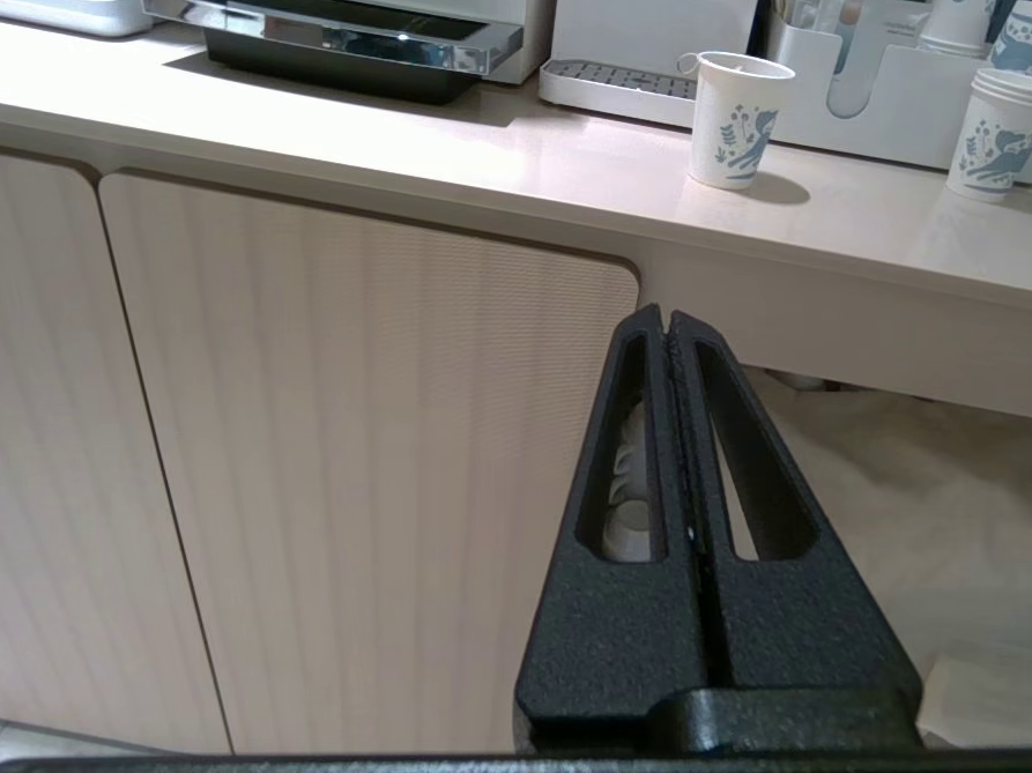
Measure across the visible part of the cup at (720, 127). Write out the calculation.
Physical size ≈ 10.6 cm
Endpoints: (707, 183), (739, 55)
Size in pixels = √((739 - 707)² + (183 - 55)²) = 132 px
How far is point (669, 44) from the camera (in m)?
0.754
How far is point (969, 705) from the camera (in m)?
0.805
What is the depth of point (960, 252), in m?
0.557
